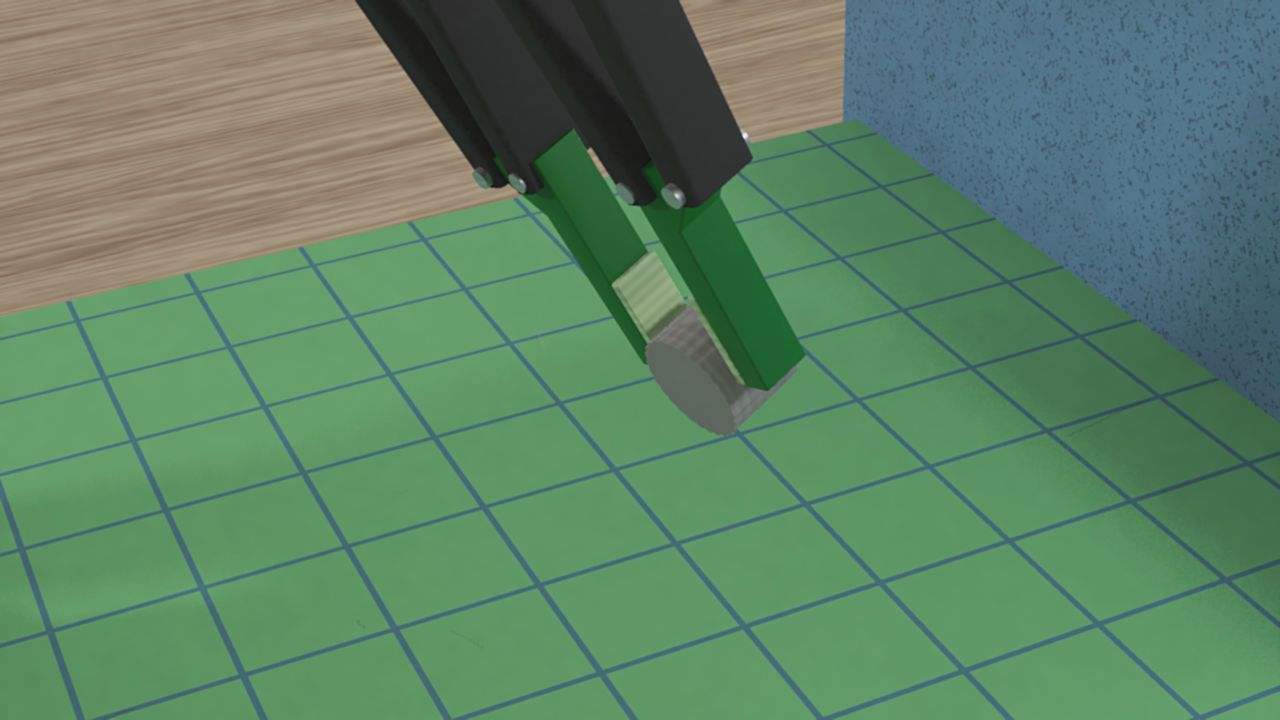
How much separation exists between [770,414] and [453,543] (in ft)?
0.402

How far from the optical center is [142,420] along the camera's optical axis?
69.1 cm

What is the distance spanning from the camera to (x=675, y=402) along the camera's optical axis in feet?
1.355

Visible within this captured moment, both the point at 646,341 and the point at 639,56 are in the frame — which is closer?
the point at 639,56

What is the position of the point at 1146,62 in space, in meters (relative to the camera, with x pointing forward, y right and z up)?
(0.687, 0.171, 0.101)

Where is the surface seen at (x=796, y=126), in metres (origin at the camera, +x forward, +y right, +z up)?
(2.823, 0.217, 0.324)

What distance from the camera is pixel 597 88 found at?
1.173ft

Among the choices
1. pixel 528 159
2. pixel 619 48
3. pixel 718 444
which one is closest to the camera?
pixel 619 48

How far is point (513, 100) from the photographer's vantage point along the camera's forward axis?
1.282ft

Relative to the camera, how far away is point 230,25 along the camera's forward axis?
126.46 inches

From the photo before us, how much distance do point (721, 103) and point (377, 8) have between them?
0.083 metres

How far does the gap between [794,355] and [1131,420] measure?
12.40 inches

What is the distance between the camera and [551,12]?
35.2 centimetres

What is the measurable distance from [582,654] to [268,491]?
0.134 metres

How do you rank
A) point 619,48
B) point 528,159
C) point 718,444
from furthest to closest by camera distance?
point 718,444, point 528,159, point 619,48

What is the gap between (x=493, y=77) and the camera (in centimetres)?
38.7

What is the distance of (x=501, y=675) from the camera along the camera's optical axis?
0.571 m

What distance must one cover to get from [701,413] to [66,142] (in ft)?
8.516

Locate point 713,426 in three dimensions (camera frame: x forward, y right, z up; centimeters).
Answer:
(40.7, 1.5, -1.3)

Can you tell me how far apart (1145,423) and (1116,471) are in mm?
31

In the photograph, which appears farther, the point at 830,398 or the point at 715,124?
the point at 830,398

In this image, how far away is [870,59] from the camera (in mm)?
860

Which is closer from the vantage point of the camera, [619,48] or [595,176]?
[619,48]
